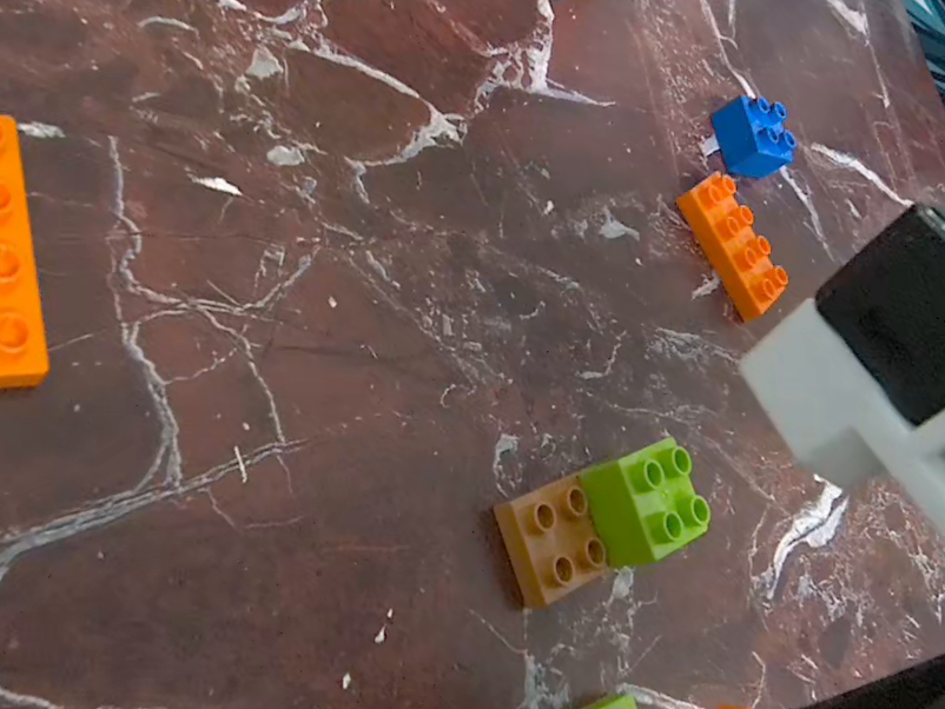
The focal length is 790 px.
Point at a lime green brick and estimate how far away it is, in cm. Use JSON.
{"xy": [653, 516], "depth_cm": 25.3}
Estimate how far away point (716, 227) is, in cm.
37.0
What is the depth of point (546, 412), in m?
0.285
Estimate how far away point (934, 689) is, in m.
0.182
